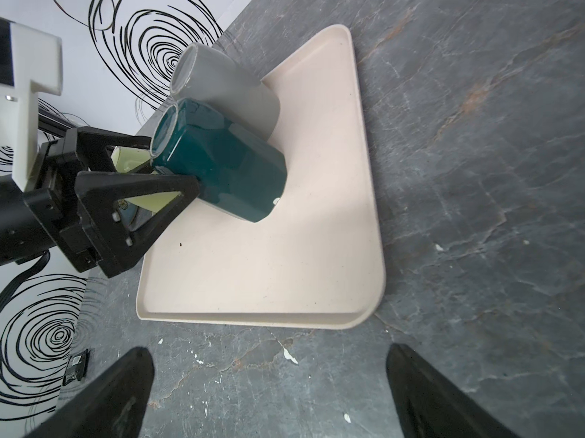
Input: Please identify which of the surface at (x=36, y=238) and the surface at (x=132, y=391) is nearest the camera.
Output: the surface at (x=132, y=391)
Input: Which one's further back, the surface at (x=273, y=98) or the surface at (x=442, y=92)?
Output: the surface at (x=273, y=98)
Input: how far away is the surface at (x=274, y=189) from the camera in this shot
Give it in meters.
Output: 0.242 m
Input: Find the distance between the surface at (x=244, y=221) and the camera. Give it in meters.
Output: 0.276 m
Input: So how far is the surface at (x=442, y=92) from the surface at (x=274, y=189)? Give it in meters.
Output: 0.148 m
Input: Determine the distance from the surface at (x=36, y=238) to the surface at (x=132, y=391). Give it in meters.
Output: 0.157 m
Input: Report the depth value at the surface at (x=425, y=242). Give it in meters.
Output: 0.165 m
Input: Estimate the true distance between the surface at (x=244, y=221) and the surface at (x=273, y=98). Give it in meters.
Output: 0.137 m
